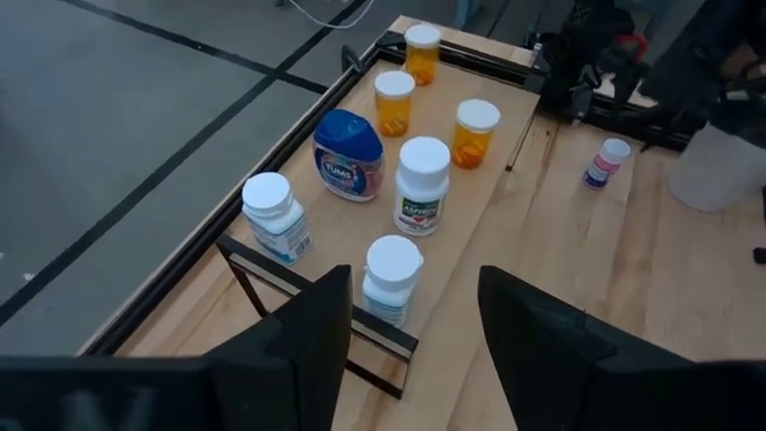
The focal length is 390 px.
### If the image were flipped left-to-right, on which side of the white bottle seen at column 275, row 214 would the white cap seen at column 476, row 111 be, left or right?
left

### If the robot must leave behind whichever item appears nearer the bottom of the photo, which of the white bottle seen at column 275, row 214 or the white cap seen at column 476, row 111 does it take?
the white cap

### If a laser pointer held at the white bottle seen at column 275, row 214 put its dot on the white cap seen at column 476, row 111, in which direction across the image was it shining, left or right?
right

